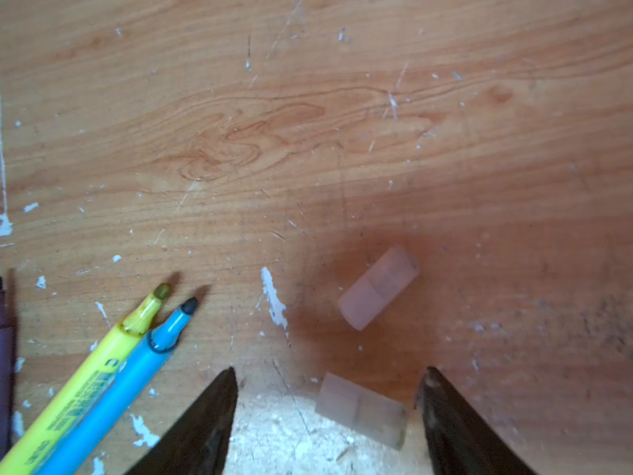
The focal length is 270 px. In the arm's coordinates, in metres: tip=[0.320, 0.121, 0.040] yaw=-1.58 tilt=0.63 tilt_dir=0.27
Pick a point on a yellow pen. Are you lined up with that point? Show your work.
Yellow pen: at (88, 383)
Going straight down, the gripper lands at: (337, 357)
Offset right in the picture ≈ -0.116 m
Offset up in the picture ≈ -0.012 m
Picture right, in the arm's axes = (cos(yaw), sin(yaw)) = (cos(-1.58), sin(-1.58)) = (-0.009, -1.000)
Picture up, in the arm's axes = (-sin(yaw), cos(yaw)) = (1.000, -0.009)
Move = offset right · picture right + offset up · picture up = -0.116 · (-0.009, -1.000) + (-0.012) · (1.000, -0.009) = (-0.011, 0.116) m
New position = tip + move = (0.320, 0.121) + (-0.011, 0.116) = (0.309, 0.237) m
Distance to move = √((-0.011)² + 0.116²) = 0.117 m
Lined up (within 0.02 m)? 0.117 ≥ 0.02, so no
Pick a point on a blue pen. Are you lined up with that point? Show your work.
Blue pen: at (157, 345)
Going straight down, the gripper lands at: (337, 357)
Offset right in the picture ≈ -0.081 m
Offset up in the picture ≈ 0.005 m
Picture right, in the arm's axes = (cos(yaw), sin(yaw)) = (cos(-1.58), sin(-1.58)) = (-0.009, -1.000)
Picture up, in the arm's axes = (-sin(yaw), cos(yaw)) = (1.000, -0.009)
Move = offset right · picture right + offset up · picture up = -0.081 · (-0.009, -1.000) + 0.005 · (1.000, -0.009) = (0.006, 0.081) m
New position = tip + move = (0.320, 0.121) + (0.006, 0.081) = (0.326, 0.202) m
Distance to move = √(0.006² + 0.081²) = 0.081 m
Lined up (within 0.02 m)? 0.081 ≥ 0.02, so no
